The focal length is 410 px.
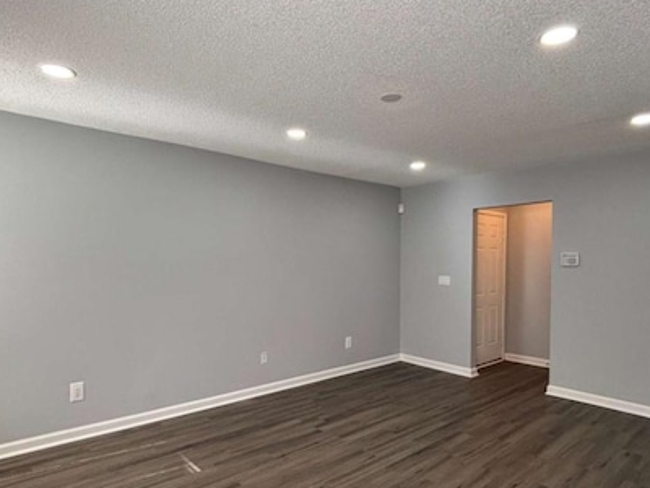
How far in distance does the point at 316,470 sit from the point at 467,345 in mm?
3060

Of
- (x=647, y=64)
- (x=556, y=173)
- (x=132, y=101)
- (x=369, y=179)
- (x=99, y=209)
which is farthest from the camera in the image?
(x=369, y=179)

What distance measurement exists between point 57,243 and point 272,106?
6.59ft

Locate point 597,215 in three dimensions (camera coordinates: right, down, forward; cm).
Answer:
(279, -27, 420)

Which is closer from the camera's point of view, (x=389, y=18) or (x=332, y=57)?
(x=389, y=18)

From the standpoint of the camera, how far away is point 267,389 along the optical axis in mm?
4510

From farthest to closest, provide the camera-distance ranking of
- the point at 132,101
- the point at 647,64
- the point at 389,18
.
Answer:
the point at 132,101 → the point at 647,64 → the point at 389,18

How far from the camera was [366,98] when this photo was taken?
2.81m

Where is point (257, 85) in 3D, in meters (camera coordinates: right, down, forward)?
(-0.41, -0.96, 2.63)

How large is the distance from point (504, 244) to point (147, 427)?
17.3 ft

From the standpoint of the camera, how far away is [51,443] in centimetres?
318

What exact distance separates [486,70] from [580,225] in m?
2.72

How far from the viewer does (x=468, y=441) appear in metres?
3.27

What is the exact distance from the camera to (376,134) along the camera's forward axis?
3562mm

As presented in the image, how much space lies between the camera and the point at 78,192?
3.43 m

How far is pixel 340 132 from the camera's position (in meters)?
3.54

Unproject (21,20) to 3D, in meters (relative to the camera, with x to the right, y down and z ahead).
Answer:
(-1.38, -1.01, 1.99)

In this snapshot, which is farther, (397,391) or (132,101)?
(397,391)

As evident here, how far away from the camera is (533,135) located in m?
3.56

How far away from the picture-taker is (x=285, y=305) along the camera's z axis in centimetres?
472

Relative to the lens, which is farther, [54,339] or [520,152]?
[520,152]

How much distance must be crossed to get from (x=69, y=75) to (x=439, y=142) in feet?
9.26

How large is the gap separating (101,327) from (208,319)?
96cm
